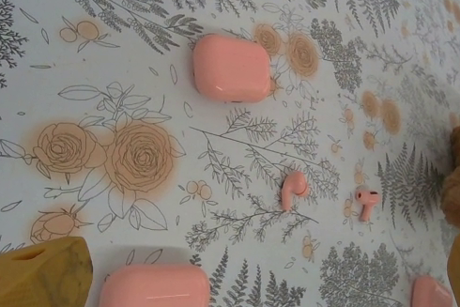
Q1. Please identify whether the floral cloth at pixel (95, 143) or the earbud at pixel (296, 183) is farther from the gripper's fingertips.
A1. The earbud.

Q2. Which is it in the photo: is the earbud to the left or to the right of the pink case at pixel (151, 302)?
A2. Right.

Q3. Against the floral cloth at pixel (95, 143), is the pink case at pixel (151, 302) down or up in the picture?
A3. Down.

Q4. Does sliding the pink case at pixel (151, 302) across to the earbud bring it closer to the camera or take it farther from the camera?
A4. Farther.

